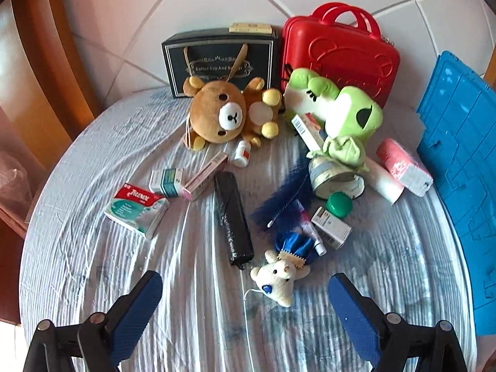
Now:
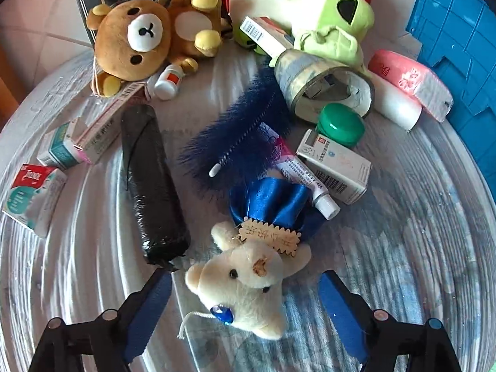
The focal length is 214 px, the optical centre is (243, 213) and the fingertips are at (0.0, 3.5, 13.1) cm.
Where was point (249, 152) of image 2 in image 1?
[287, 215]
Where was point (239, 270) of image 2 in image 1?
[278, 270]
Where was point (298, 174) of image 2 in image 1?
[309, 232]
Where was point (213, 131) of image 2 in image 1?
[270, 201]
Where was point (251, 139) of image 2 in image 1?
[289, 208]
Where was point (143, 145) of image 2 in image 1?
[232, 201]
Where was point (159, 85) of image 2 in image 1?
[237, 158]
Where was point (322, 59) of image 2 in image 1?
[335, 166]
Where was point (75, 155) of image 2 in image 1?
[179, 193]
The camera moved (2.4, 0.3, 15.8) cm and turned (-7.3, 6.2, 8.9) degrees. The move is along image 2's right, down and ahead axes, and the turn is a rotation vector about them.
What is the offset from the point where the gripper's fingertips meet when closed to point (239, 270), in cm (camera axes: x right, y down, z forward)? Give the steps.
Same point in image 1: (278, 270)
Lens distortion: small
Corrected for the turn = (278, 270) rotated by (7.3, -6.2, -8.9) degrees = (260, 237)
Parallax in y = 237 - 270 = -33 px
Pixels from centre = 237 - 213 = 24 px
Depth = (focal length * move down - pixels from centre * move ahead) / parallax = (214 * 0.3 - 24 * 15.8) / (-33) = (64.2 - 379.2) / (-33) = -315 / (-33) = 9.5 cm
Right of the camera = (x - centre x) * depth / focal length = (239 - 243) * 9.5 / 214 = -0.2 cm
Down from the camera = (y - centre y) * depth / focal length = (270 - 213) * 9.5 / 214 = 2.5 cm
Offset = (right, down, depth) - fingertips = (-0.2, 2.5, 9.5) - (0.0, 3.5, 13.1) = (-0.2, -1.0, -3.6) cm
Would the fingertips close on that exact spot? maybe
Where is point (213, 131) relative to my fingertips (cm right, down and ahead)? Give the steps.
Same point in image 1: (270, 201)
Lens distortion: too large to triangulate
Estimated depth: about 15.9 cm
Right of the camera: about -2.3 cm
Down from the camera: about -6.5 cm
Offset = (right, down, depth) - fingertips = (-2.3, -6.5, 15.9) - (0.0, 3.5, 13.1) = (-2.3, -10.0, 2.8) cm
Would the fingertips close on that exact spot? no
